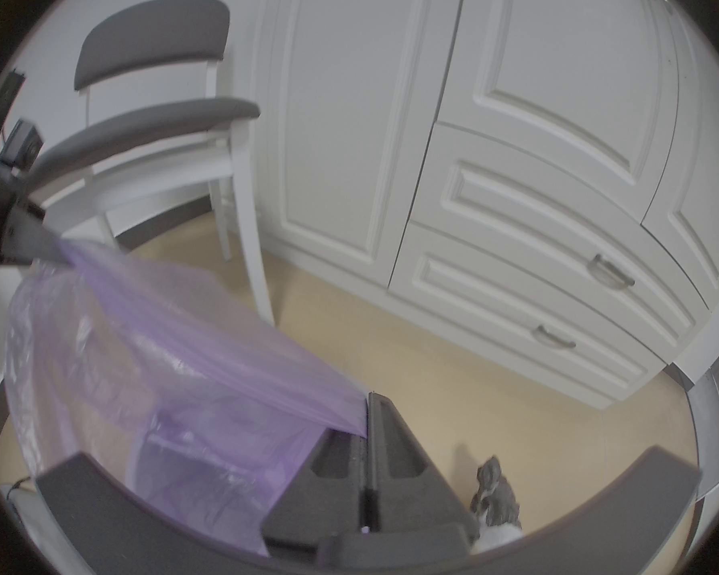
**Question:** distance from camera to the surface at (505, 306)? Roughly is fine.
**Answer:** 377 mm

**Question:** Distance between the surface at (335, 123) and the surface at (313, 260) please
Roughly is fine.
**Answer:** 365 mm

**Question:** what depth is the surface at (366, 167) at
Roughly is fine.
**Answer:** 372 mm

